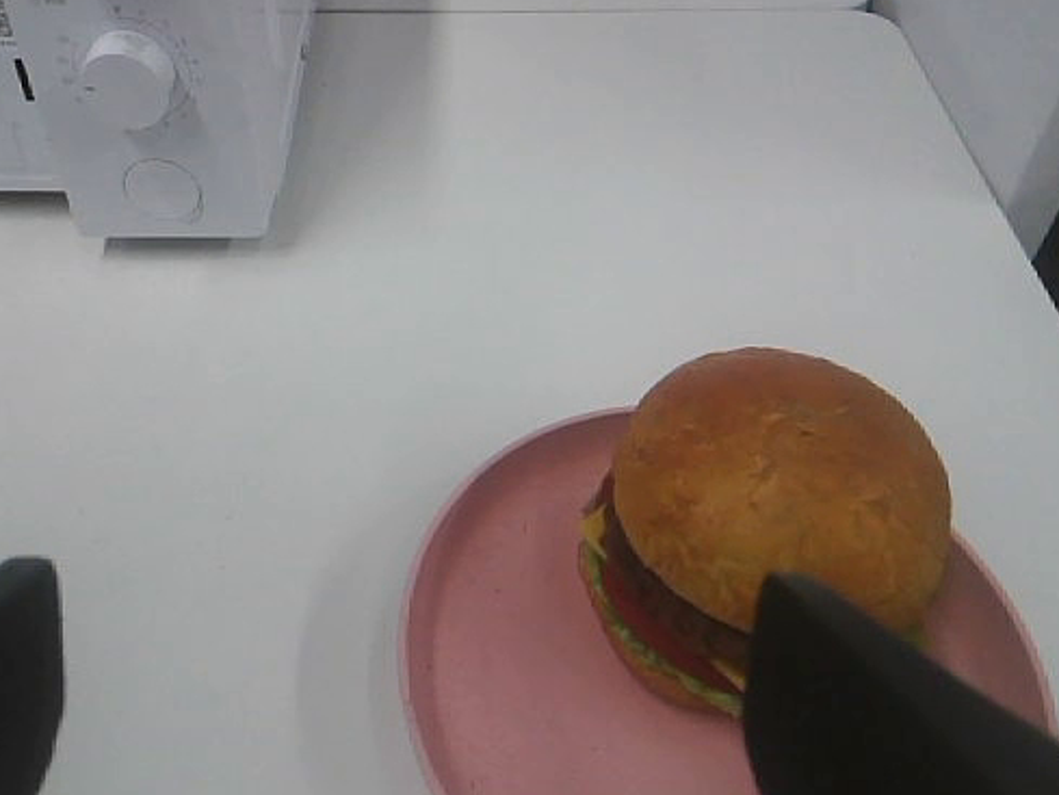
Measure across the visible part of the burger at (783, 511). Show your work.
Physical size: about 11.4 cm
Endpoints: (585, 589), (936, 452)
Size in the image = sqrt((936 - 585)^2 + (589 - 452)^2) = 377 px
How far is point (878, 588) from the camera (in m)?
0.29
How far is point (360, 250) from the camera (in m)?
0.52
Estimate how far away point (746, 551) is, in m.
0.29
